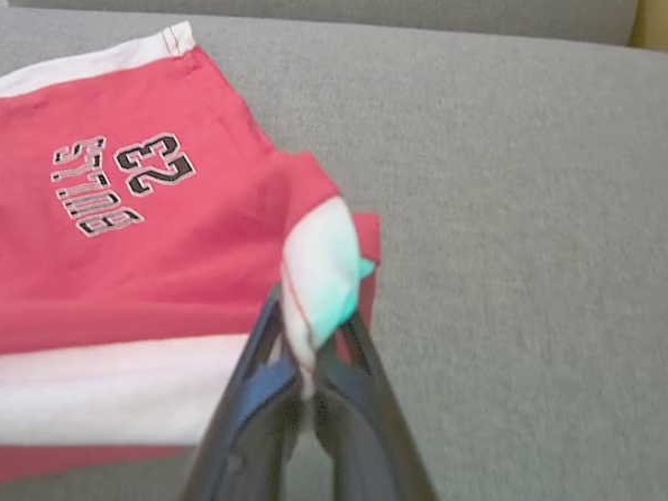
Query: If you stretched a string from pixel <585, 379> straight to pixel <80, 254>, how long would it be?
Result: Roughly 212 mm
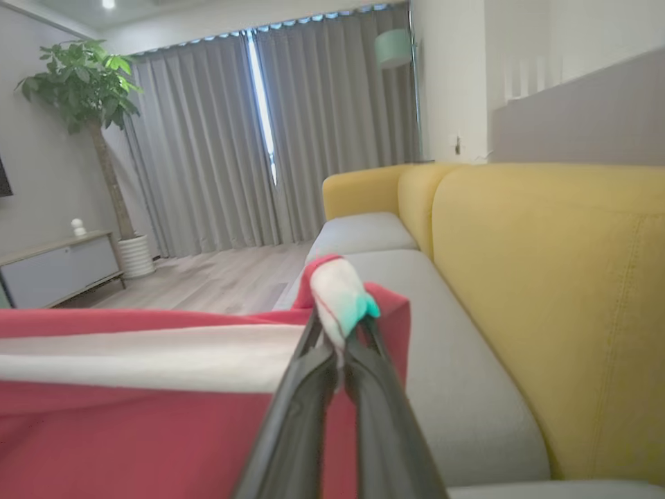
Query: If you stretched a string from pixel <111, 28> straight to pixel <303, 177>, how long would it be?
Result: Roughly 2207 mm
